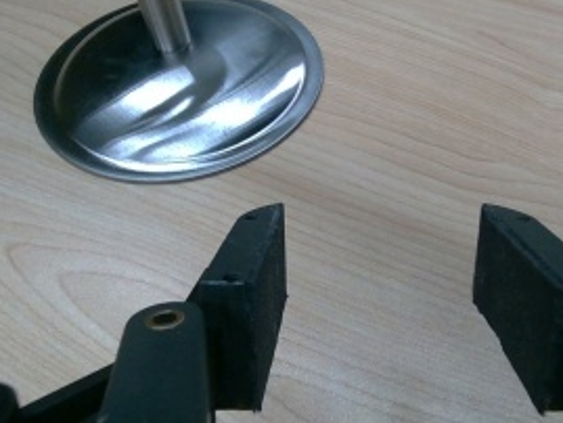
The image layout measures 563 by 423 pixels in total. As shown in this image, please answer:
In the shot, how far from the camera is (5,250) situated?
19.9 cm

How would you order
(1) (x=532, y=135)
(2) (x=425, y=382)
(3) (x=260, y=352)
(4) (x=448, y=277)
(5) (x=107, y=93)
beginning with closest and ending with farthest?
(3) (x=260, y=352) → (2) (x=425, y=382) → (4) (x=448, y=277) → (1) (x=532, y=135) → (5) (x=107, y=93)

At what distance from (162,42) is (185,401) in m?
0.220

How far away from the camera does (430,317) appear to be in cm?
16.4

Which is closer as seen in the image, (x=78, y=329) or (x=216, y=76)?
(x=78, y=329)

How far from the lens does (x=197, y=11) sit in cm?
26.8

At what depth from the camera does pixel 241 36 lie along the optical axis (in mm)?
257

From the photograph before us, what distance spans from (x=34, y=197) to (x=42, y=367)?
0.078m

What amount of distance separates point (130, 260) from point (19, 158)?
84 mm

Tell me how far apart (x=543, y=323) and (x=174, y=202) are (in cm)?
16.3

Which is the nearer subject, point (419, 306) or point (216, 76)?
point (419, 306)

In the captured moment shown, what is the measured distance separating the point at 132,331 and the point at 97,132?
178 mm

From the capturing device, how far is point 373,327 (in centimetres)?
16.4

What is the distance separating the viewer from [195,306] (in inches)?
2.90

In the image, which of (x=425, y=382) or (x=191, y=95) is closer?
(x=425, y=382)

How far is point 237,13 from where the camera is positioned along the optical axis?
0.882ft

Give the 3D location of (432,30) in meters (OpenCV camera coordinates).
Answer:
(0.089, -0.107, 0.258)

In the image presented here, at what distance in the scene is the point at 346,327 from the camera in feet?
0.543

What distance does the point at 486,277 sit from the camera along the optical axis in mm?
93

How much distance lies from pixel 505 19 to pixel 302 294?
213 mm

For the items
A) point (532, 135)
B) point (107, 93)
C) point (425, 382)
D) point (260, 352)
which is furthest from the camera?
point (107, 93)

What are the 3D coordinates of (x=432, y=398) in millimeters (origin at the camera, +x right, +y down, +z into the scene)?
(51, 63, 148)

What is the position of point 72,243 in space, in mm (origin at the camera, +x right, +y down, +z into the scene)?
(-84, 13, 198)
